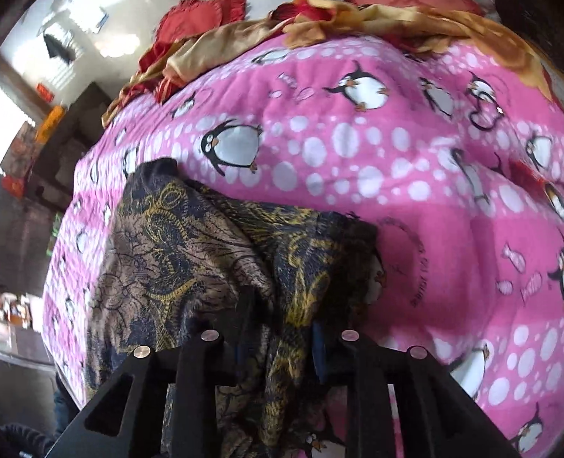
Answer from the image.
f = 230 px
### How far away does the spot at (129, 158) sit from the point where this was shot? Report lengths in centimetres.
24.8 cm

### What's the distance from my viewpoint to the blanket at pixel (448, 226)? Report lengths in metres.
0.095 m

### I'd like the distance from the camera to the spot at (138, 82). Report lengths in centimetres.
29.4 cm

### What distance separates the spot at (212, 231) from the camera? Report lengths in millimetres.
128 mm

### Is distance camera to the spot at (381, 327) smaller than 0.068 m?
no

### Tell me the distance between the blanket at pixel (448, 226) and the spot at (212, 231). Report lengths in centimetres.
13.1 cm

